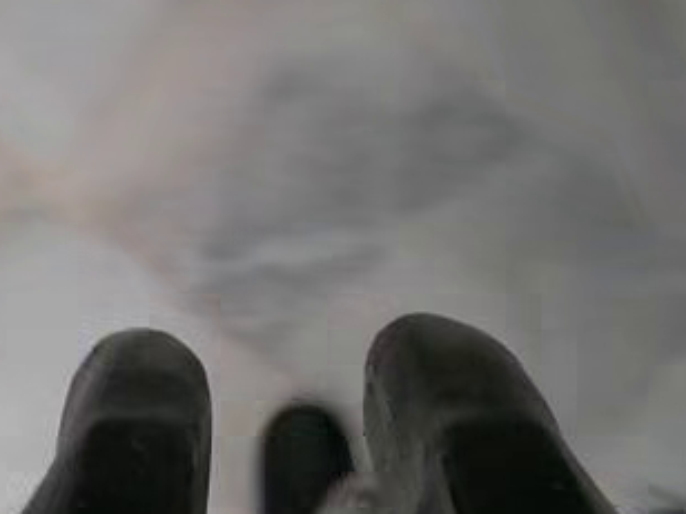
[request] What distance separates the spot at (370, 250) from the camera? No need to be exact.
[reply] It's roughly 64 centimeters from the lens.
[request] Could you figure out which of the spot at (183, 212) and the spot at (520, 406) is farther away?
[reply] The spot at (183, 212), it's more distant.
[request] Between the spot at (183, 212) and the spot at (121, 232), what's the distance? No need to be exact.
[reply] Straight line: 5 centimeters.
